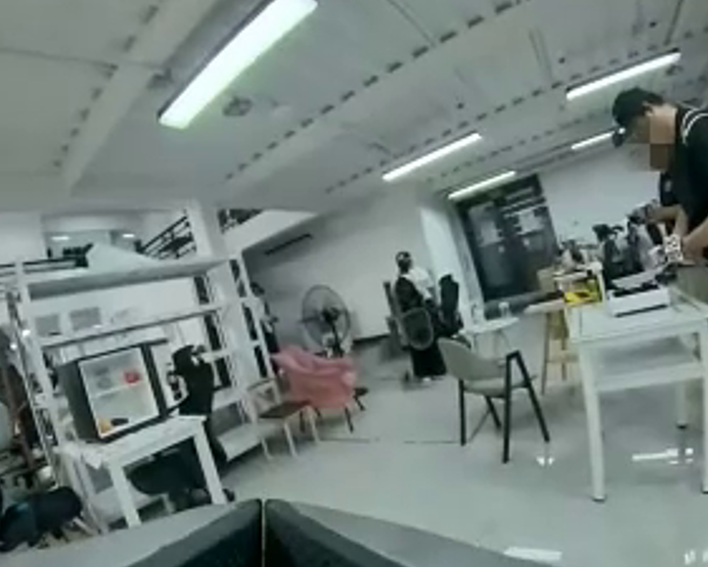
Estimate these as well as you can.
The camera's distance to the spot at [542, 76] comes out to 3.58 m.
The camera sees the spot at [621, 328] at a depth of 1.41 m.
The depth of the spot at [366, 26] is 2.28 m.
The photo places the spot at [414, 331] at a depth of 4.01 m.
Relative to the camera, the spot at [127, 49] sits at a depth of 1.70 m.
